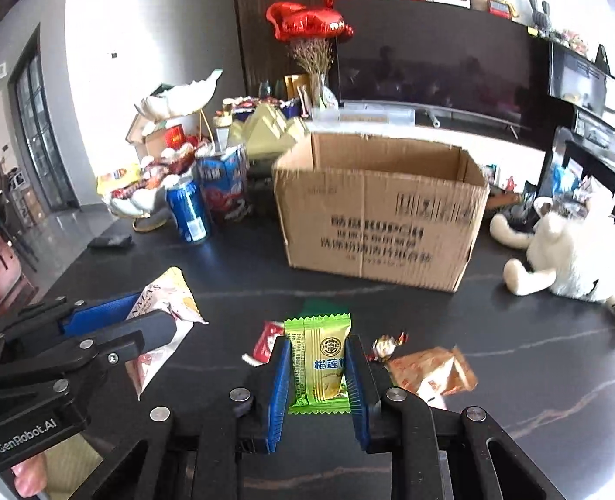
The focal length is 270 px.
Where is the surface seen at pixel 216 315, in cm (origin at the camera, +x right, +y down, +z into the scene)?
(-11.9, 8.2, 32.7)

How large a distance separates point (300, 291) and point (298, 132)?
339 millimetres

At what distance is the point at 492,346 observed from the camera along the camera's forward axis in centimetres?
24.2

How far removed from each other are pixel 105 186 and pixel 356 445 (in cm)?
65.0

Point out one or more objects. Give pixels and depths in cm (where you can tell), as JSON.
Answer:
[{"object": "open cardboard box", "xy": [383, 223], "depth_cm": 28.4}, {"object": "orange packet", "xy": [433, 374], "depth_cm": 19.7}, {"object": "white plush toy", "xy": [575, 258]}, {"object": "blue-and-red canister", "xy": [225, 188], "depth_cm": 45.9}, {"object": "red-and-white packet", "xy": [266, 341], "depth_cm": 26.9}, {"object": "small twisted candy", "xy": [385, 346], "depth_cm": 25.1}]

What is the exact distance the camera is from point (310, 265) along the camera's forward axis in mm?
365

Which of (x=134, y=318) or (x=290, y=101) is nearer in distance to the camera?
(x=134, y=318)

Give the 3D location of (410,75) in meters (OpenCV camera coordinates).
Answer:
(0.588, -1.042, 1.260)

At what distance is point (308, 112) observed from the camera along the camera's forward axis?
145.0 centimetres

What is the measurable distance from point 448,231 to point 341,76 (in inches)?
60.34

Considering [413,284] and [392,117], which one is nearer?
[413,284]

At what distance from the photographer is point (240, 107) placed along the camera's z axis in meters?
1.453

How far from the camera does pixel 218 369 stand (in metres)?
0.264

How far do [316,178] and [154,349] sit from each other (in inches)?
8.74

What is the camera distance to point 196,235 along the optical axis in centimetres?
44.7

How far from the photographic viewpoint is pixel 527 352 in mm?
223

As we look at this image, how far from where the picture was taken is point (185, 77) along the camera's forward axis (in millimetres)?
2304

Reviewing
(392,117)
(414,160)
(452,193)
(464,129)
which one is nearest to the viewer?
(452,193)
